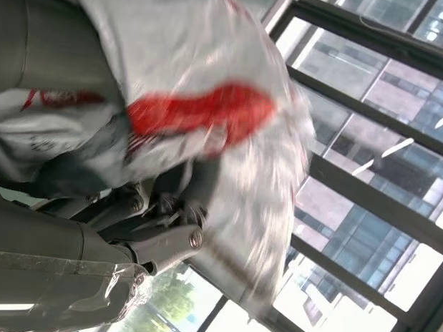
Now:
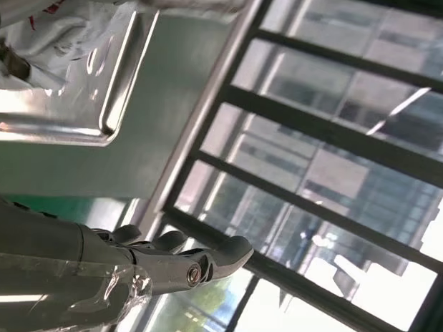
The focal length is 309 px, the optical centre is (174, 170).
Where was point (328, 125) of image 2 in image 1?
[318, 160]
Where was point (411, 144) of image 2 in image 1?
[397, 187]
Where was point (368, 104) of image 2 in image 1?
[362, 140]
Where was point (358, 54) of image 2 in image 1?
[358, 96]
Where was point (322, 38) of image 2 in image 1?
[328, 71]
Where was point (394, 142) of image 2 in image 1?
[378, 186]
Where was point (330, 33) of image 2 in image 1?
[337, 66]
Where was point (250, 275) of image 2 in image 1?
[220, 294]
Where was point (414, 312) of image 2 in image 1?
out of view
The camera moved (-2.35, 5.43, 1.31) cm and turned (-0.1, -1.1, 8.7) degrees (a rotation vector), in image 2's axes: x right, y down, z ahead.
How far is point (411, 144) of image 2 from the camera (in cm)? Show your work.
Same point in image 1: (397, 187)
Lens distortion: small
Corrected for the turn = (397, 187) rotated by (0.1, 1.1, -8.7) degrees = (406, 152)
Disparity in y = 152 - 144 = 8 px, too small to triangulate
Depth by eye ~ 203.1 cm
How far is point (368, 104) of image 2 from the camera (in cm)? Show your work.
Same point in image 1: (362, 140)
Lens distortion: small
Corrected for the turn = (362, 140) rotated by (0.1, 1.1, -8.7) degrees = (363, 110)
Disparity in y = 110 - 104 = 6 px, too small to triangulate
Depth by eye ~ 214.9 cm
